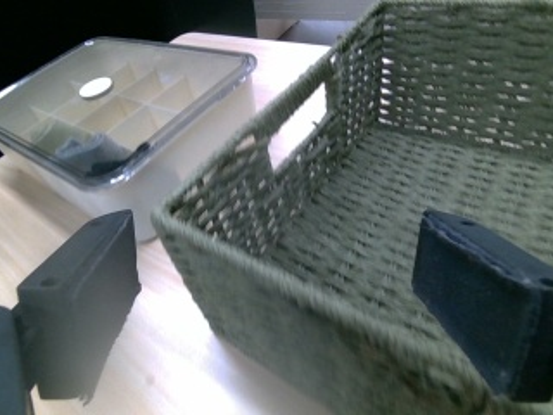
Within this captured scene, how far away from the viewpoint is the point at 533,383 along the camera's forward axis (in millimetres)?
71

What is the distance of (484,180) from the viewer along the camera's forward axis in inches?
12.19

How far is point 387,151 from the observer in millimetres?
349

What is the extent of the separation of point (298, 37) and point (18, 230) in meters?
1.961

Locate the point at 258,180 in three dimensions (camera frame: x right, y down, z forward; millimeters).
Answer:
(-12, -17, 237)

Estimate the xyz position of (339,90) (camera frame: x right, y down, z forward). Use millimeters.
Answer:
(47, -88, 288)

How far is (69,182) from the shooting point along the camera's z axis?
0.915 feet

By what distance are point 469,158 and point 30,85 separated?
494mm

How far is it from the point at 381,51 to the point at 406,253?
17.5 cm

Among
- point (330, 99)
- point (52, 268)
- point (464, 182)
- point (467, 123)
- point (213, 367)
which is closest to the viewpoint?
point (52, 268)

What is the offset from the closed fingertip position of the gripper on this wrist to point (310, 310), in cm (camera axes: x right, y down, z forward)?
(1.4, 3.0, 2.8)

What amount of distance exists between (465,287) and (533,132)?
0.943ft

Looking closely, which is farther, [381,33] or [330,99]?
[381,33]

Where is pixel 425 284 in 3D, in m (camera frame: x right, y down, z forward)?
(0.037, 0.019, 0.096)

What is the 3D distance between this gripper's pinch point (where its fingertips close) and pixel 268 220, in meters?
0.155

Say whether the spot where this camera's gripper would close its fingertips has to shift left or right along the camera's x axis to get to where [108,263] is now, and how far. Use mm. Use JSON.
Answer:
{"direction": "left", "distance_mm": 34}

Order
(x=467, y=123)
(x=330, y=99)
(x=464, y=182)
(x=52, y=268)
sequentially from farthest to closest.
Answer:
(x=467, y=123), (x=464, y=182), (x=330, y=99), (x=52, y=268)

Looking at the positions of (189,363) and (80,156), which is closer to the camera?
(189,363)

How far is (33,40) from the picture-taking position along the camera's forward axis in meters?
1.085

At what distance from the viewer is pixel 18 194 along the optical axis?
40.2 cm

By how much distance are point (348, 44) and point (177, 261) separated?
0.652ft

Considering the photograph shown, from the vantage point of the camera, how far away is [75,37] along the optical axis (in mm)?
1188

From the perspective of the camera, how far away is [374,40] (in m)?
0.314

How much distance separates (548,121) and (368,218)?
15.0 cm

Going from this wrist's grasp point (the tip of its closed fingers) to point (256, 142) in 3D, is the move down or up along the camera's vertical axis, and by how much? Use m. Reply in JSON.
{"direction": "up", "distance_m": 0.047}

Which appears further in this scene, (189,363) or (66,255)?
(189,363)

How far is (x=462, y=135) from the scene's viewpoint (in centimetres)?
34.2
